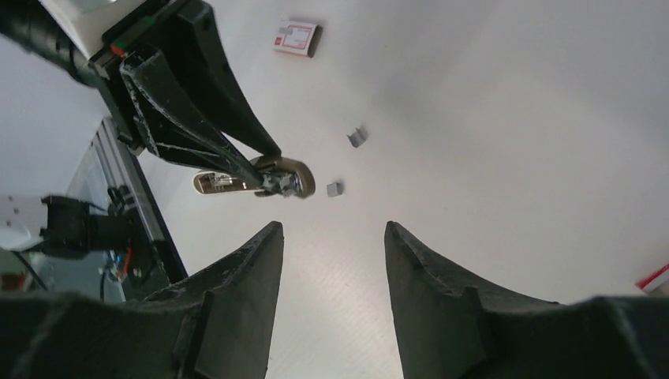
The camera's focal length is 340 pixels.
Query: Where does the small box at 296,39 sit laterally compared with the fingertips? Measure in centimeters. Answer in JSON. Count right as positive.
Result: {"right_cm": -4.7}
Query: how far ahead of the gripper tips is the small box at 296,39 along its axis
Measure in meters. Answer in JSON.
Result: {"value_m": 0.325}
